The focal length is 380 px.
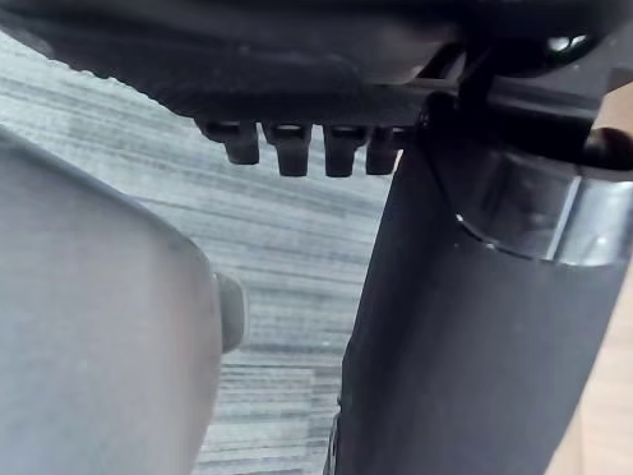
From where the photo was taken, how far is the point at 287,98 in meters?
0.083

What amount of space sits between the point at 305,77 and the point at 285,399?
1.675ft

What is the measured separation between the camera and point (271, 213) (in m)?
0.543

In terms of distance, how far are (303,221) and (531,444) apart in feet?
1.702

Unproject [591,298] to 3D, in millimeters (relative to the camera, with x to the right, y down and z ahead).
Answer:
(29, 7, 39)

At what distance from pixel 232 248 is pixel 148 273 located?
15.64 inches

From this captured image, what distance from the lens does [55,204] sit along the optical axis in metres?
0.099

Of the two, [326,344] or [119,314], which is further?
[326,344]

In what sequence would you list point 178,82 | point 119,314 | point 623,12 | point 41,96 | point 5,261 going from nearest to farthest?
point 623,12, point 178,82, point 5,261, point 119,314, point 41,96

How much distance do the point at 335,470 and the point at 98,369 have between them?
0.216ft

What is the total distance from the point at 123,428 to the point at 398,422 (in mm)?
83

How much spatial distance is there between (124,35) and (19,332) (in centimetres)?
7.1

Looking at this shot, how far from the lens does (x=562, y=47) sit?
0.045 meters

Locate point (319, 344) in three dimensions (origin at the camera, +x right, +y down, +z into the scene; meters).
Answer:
(0.005, 0.150, 0.541)

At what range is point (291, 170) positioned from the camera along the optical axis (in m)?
0.175

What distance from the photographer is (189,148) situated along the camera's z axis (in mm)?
513

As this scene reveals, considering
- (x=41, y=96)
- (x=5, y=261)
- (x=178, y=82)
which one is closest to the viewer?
(x=178, y=82)

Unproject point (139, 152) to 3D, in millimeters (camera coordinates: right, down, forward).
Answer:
(-216, -104, 488)

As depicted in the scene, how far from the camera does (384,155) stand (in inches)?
5.01

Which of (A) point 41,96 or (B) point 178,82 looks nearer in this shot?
(B) point 178,82

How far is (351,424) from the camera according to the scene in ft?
0.205

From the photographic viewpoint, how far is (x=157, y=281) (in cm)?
12.4

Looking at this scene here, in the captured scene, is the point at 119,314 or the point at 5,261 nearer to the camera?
the point at 5,261
